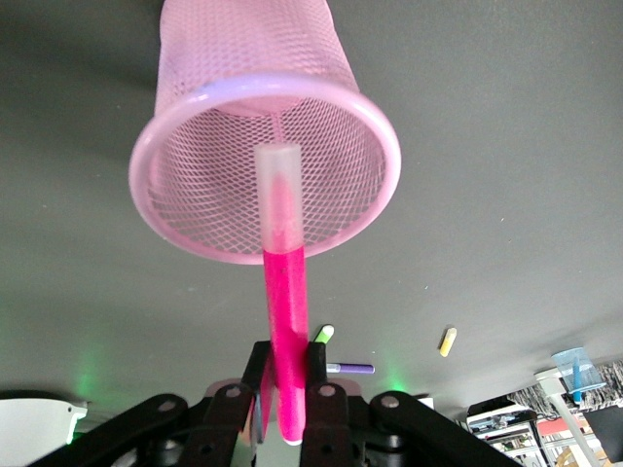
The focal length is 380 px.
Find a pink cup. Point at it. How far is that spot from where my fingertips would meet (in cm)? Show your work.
Where the fingertips would meet: at (290, 380), depth ~ 16.4 cm
Pink cup: at (176, 209), depth ~ 13.6 cm
Ahead = object depth - fingertip depth = 13.6 - 16.4 = -2.8 cm
Right of the fingertips ~ -3.9 cm
Down from the fingertips ~ -7.2 cm
Total distance = sqrt(ahead**2 + right**2 + down**2) = sqrt((-2.8)**2 + (-3.9)**2 + (-7.2)**2) = 8.7 cm
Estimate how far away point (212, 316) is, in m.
0.41
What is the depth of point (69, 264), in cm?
29.1
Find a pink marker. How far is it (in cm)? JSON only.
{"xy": [284, 292], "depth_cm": 13.8}
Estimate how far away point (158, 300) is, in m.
0.36
